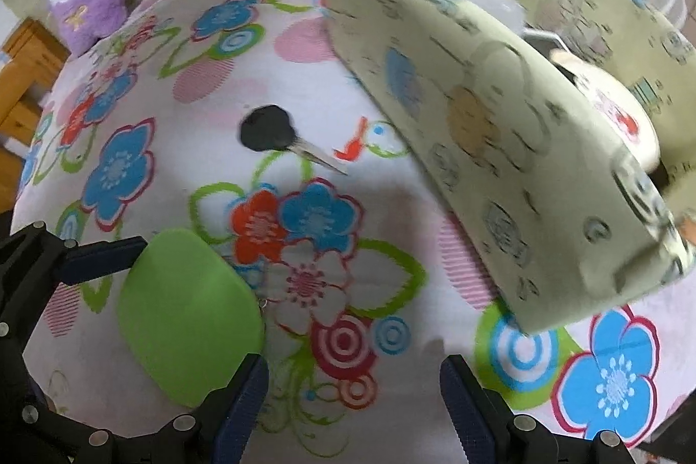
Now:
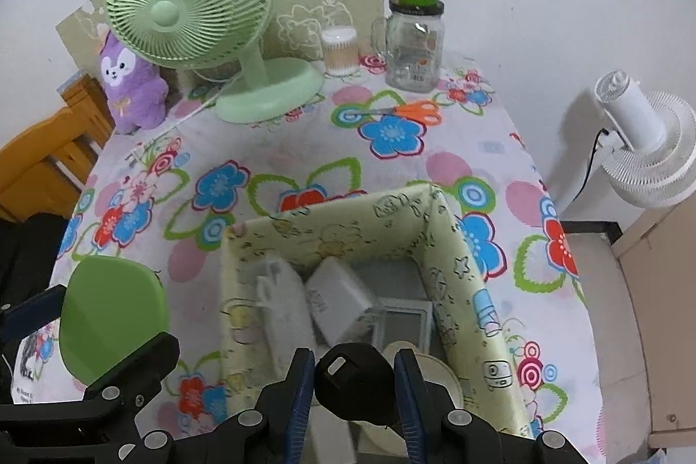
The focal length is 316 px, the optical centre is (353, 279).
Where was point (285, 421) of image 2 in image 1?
on the gripper
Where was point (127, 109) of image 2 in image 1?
[84, 18]
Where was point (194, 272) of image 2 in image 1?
[218, 81]
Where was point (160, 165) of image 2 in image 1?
[135, 41]
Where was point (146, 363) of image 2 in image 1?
on the gripper
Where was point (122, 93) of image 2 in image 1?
[76, 3]
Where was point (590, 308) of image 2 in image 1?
hidden
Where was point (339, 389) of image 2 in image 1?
moved
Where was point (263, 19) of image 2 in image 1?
out of view
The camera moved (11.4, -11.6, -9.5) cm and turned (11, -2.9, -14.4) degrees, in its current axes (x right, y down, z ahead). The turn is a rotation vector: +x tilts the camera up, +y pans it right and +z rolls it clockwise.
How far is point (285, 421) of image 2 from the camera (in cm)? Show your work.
In image 1: it moves with the camera, so can't triangulate
Depth by eye ≈ 7.6 cm
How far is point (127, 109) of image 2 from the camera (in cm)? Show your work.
In image 1: (84, 18)
Lens distortion: too large to triangulate
Depth by eye ≈ 37.3 cm
